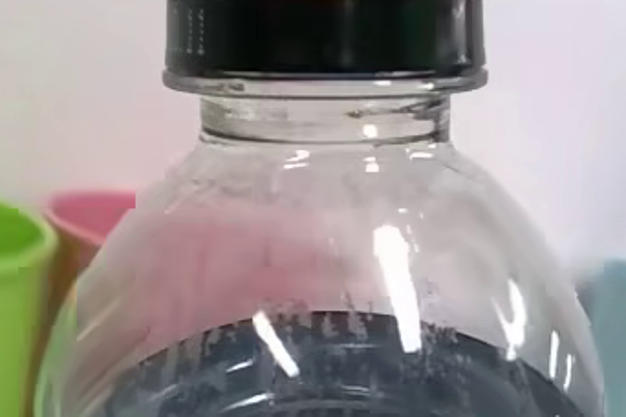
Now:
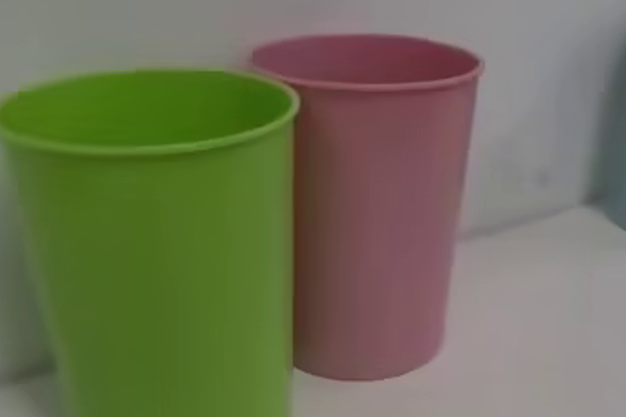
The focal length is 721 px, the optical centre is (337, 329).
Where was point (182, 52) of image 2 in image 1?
out of view
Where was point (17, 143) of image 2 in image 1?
out of view
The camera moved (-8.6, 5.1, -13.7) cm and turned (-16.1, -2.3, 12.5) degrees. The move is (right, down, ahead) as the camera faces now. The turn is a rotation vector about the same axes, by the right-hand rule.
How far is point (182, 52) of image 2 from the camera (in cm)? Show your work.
Same point in image 1: out of view, so can't triangulate
Depth ≈ 50.4 cm
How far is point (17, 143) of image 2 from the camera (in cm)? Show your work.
Same point in image 1: out of view, so can't triangulate
Depth ≈ 33.1 cm
